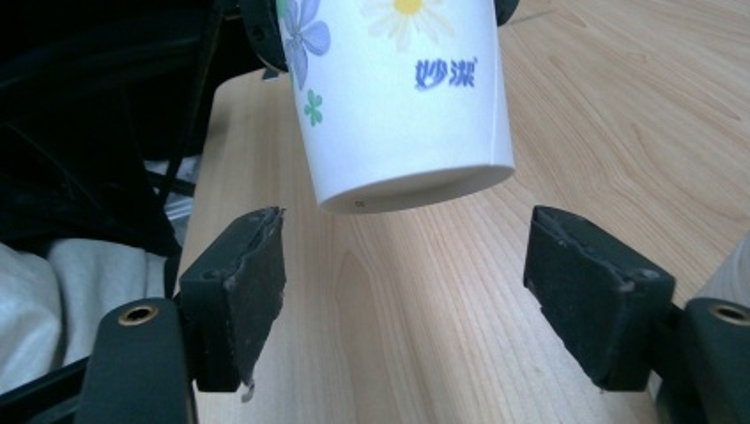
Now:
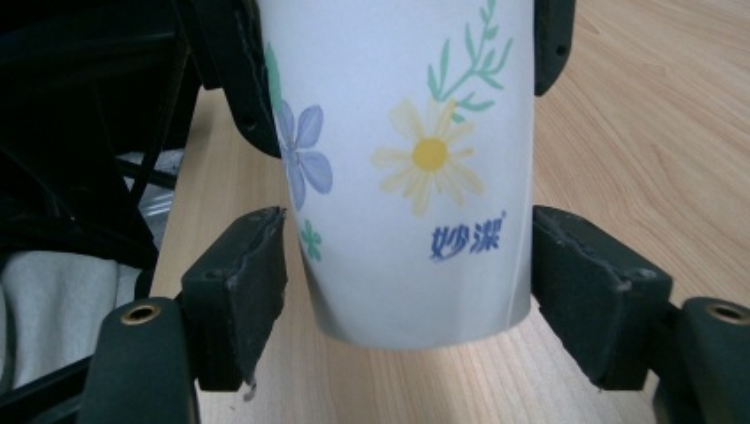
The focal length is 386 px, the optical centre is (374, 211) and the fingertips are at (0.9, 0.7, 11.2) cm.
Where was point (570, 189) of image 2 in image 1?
[556, 166]
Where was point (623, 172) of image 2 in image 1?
[605, 148]
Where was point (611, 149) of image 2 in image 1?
[594, 129]
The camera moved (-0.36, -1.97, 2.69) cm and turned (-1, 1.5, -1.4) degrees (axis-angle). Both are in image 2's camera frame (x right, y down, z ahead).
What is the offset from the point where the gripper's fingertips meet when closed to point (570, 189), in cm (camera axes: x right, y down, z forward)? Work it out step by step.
Same point in image 1: (556, 166)
Lens distortion: small
With the camera's turn undone = (556, 166) rotated by (1, -1.5, 1.4) degrees = (545, 164)
Shift in x = 545 - 570 = -25 px
Pixels from centre = 545 - 374 = 171 px
Depth = (focal length × move right - pixels from centre × move ahead) / shift = (386 × (-0.36) - 171 × 2.69) / (-25) = (-138.96 - 459.99) / (-25) = -598.95 / (-25) = 24.0 cm
Right of the camera = (x - centre x) × depth / focal length = (570 - 374) × 24.0 / 386 = 12.2 cm
Down from the camera = (y - centre y) × depth / focal length = (189 - 211) × 24.0 / 386 = -1.4 cm
From the fingertips = (right, down, depth) - fingertips = (12.2, -1.4, 24.0) - (0.9, 0.7, 11.2) = (11.3, -2.1, 12.8) cm
Would closing now pinch that exact spot? no
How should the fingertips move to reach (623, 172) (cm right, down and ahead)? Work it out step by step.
Same point in image 1: (605, 148)
Lens distortion: small
With the camera's turn undone = (605, 148) rotated by (1, -1.5, 1.4) degrees = (594, 148)
Shift in x = 594 - 623 = -29 px
Pixels from centre = 594 - 374 = 220 px
Depth = (focal length × move right - pixels from centre × move ahead) / shift = (386 × (-0.36) - 220 × 2.69) / (-29) = (-138.96 - 591.8) / (-29) = -730.76 / (-29) = 25.2 cm
Right of the camera ≈ 16.4 cm
Down from the camera ≈ -2.6 cm
From the fingertips = (right, down, depth) - fingertips = (16.4, -2.6, 25.2) - (0.9, 0.7, 11.2) = (15.5, -3.3, 14.0) cm
Would closing now pinch that exact spot? no
